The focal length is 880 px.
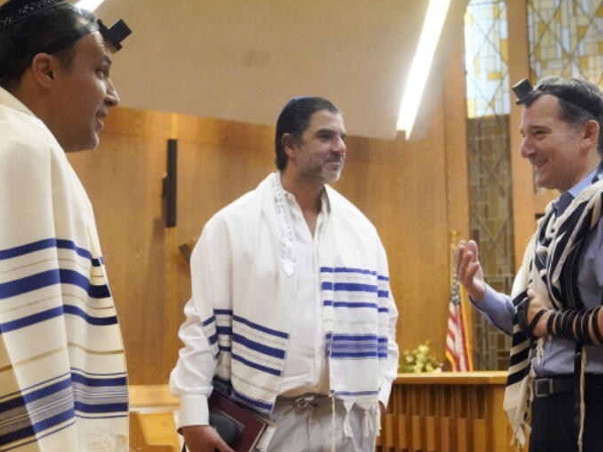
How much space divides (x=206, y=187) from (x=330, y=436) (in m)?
5.82

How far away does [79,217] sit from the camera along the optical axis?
1145mm

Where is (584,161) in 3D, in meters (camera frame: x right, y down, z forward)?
(0.65, -0.15, 2.00)

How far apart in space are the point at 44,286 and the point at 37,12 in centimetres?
44

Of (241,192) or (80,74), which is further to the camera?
(241,192)

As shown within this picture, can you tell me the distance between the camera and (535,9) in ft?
28.5

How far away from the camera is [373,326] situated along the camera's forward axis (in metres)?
2.22

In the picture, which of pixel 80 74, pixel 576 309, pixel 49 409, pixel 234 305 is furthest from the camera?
pixel 234 305

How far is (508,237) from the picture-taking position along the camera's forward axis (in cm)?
844

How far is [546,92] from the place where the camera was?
79.4 inches

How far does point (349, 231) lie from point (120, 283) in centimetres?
526

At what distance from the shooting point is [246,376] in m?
2.06

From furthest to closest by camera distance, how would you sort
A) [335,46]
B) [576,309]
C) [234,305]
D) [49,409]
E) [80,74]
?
[335,46], [234,305], [576,309], [80,74], [49,409]

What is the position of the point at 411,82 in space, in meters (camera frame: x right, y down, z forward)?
(1.00, -1.29, 7.95)

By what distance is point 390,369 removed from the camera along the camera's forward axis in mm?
2328

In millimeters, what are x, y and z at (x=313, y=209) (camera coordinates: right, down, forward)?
(34, -43, 2361)

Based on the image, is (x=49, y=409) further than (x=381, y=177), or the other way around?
(x=381, y=177)

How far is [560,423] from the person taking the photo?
70.7 inches

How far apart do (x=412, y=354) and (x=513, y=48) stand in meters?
3.22

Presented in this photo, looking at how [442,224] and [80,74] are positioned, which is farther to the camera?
[442,224]

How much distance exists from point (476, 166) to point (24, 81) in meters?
7.63

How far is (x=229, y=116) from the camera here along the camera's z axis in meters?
7.53

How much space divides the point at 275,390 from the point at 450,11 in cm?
614
